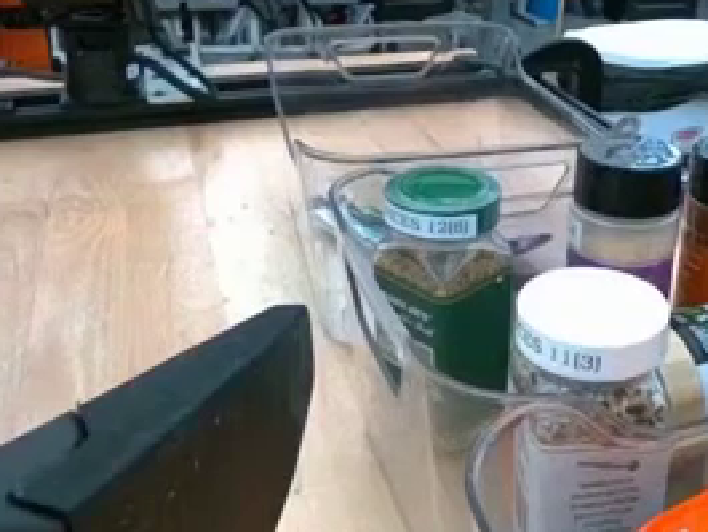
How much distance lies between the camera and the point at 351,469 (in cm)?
35.8

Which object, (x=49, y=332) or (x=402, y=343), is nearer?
(x=402, y=343)

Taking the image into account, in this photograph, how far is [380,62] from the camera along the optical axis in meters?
0.846

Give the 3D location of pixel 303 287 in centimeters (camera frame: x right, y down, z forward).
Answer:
(-2.6, 1.1, 49.3)

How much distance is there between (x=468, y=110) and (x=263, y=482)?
0.678 metres

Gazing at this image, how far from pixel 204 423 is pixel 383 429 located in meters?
0.280

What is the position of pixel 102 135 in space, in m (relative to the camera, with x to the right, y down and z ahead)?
(-0.197, -0.107, 0.727)

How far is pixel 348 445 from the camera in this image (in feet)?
1.219

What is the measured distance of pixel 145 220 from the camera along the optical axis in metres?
0.577

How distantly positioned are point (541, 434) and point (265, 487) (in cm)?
16.1

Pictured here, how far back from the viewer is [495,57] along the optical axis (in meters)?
0.812

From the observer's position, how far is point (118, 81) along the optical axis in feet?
2.407

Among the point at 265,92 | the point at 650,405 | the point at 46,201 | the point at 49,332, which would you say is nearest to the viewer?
the point at 650,405

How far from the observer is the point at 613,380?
23.1 cm

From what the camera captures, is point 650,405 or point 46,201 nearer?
point 650,405

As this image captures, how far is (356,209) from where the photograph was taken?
13.17 inches

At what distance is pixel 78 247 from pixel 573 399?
15.26 inches

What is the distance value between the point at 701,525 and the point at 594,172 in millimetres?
162

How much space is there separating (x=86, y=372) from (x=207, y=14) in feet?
7.030

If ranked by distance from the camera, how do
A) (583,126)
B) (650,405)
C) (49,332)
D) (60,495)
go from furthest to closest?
(583,126) > (49,332) > (650,405) > (60,495)

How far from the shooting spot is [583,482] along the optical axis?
9.64 inches

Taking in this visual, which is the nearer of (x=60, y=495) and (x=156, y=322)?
(x=60, y=495)

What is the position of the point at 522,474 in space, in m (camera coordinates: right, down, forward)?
(0.050, 0.061, 0.253)
